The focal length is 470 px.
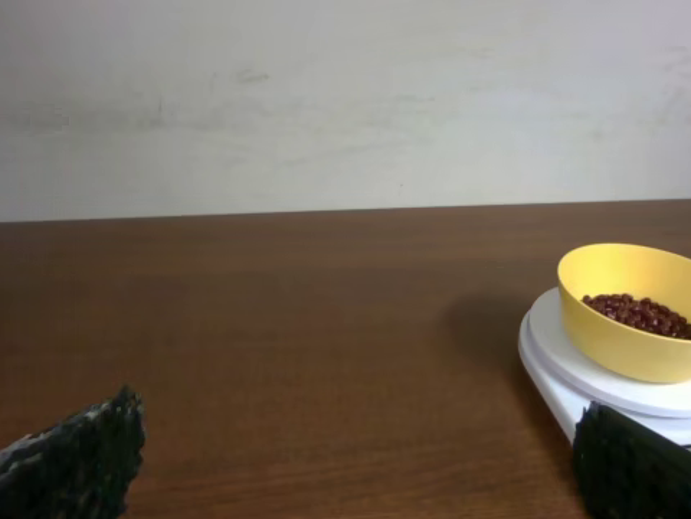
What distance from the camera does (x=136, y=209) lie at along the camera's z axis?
23.98 inches

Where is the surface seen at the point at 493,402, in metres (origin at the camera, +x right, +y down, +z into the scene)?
(0.106, 0.103, 0.330)

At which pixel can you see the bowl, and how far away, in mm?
(654, 353), 268 mm

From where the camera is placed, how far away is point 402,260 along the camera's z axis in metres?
0.516

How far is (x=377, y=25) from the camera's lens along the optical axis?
528 mm

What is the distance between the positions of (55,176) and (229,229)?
0.721ft

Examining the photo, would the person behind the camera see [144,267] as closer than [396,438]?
No

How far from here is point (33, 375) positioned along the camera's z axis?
363 millimetres

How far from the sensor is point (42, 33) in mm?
508

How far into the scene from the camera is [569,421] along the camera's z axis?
28.9cm

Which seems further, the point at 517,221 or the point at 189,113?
the point at 517,221

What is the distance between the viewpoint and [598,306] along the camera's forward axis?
1.155 ft

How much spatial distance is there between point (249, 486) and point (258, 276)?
0.796 feet

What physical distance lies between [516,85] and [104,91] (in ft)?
1.603

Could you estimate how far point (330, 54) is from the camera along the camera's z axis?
54.0 centimetres

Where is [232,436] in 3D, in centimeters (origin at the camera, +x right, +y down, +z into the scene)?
(-7.4, 11.6, 31.0)

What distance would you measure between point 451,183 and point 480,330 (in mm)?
280
